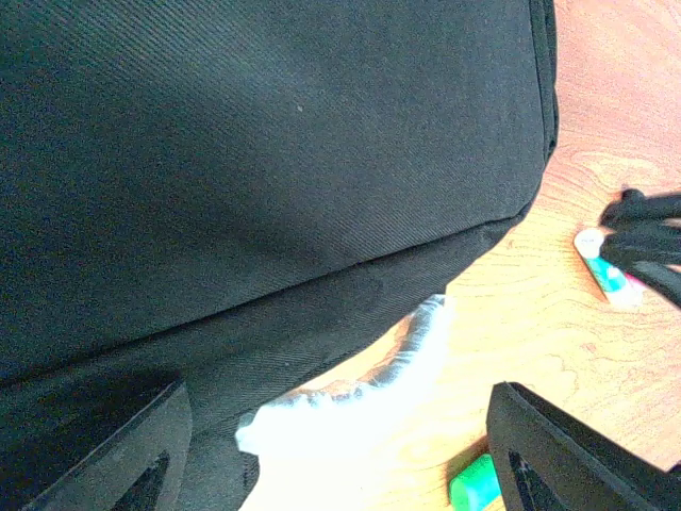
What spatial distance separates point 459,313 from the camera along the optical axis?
25.0 cm

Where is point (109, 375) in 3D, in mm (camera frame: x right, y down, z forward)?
(-51, 26, 92)

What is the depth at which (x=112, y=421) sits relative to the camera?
7.3 cm

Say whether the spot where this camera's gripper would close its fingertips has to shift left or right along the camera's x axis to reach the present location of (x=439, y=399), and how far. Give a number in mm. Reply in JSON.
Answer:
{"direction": "right", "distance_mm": 59}

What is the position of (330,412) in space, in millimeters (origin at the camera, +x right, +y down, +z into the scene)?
(-2, 53, 141)

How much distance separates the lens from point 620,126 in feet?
1.247

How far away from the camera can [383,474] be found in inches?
8.50

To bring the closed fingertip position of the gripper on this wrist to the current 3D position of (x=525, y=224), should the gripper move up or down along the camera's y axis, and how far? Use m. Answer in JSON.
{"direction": "up", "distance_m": 0.058}

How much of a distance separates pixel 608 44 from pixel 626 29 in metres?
0.043

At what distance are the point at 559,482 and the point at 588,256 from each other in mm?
312

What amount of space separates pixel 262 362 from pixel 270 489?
0.299 ft

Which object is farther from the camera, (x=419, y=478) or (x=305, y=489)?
(x=419, y=478)

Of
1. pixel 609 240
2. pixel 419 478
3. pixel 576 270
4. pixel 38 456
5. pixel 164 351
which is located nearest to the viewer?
pixel 38 456

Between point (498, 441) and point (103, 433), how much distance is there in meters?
0.076

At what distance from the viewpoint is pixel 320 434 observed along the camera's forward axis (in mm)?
140

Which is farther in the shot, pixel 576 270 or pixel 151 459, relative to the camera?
pixel 576 270

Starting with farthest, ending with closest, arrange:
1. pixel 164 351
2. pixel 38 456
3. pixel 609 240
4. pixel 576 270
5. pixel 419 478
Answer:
pixel 576 270
pixel 419 478
pixel 609 240
pixel 164 351
pixel 38 456

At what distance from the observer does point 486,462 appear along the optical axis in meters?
0.249

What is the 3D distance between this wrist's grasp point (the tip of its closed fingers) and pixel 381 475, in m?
0.145

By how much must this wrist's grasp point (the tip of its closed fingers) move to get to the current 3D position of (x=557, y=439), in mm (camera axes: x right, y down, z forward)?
(35, -5, -29)

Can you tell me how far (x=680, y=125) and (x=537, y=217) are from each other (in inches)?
12.69

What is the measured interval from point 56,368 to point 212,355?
1.34 inches

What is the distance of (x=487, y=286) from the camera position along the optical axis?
267 mm

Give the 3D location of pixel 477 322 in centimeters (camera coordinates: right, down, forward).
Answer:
(8.8, 4.0, 26.0)

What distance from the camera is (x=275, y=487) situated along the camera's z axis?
0.589 feet

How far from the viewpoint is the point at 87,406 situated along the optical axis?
3.60 inches

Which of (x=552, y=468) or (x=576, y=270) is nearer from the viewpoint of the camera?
(x=552, y=468)
